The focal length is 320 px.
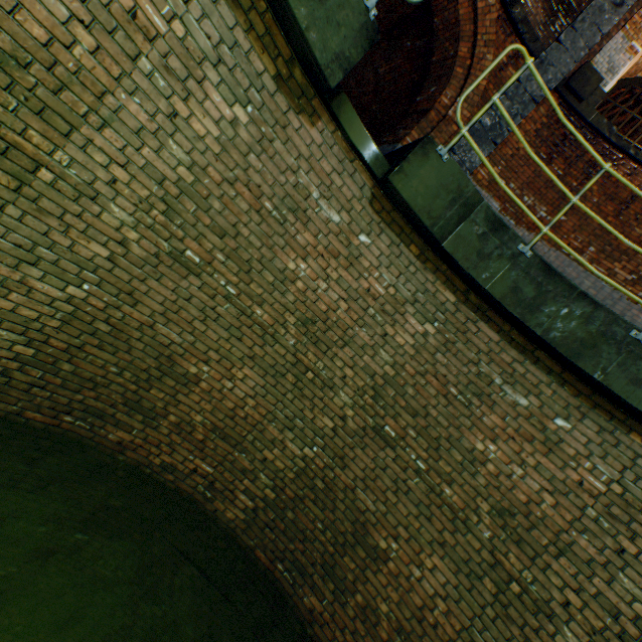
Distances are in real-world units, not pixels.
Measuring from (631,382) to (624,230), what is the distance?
5.25m

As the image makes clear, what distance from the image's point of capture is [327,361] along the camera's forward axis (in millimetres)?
4031

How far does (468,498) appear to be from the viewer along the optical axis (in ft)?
12.3

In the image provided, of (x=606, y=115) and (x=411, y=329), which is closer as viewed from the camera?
(x=411, y=329)

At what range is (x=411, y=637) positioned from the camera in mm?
3537

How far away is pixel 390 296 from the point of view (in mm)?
3998

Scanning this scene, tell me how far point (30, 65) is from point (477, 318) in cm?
455

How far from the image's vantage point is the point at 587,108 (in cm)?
687

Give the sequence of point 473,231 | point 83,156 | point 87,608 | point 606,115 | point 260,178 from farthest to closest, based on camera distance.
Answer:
point 606,115
point 87,608
point 473,231
point 260,178
point 83,156

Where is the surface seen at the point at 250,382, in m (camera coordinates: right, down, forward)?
(-0.86, 0.76, 3.93)

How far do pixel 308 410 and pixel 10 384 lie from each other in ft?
9.89

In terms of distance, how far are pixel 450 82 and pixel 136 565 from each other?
9791 mm

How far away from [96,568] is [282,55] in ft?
20.1

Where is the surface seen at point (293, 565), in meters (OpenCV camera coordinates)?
(-0.35, 3.08, 4.06)

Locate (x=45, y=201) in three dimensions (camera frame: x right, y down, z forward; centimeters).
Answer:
(-213, -92, 249)

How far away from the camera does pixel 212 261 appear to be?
11.0 feet

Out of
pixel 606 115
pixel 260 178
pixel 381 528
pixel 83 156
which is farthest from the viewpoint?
pixel 606 115

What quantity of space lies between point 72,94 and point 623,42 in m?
10.2

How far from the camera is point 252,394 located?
13.0 ft

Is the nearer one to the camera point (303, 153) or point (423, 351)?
point (303, 153)

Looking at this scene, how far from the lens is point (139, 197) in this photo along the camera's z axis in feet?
9.21

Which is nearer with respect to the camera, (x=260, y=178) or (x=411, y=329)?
(x=260, y=178)

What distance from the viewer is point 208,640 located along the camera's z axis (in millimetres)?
4110
